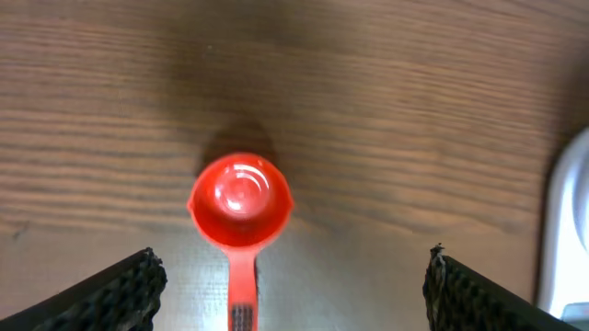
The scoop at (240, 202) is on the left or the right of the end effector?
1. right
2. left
2

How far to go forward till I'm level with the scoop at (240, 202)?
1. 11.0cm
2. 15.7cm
1

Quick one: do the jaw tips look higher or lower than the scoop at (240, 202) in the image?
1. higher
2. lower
2

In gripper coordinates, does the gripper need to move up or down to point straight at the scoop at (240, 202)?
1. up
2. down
2

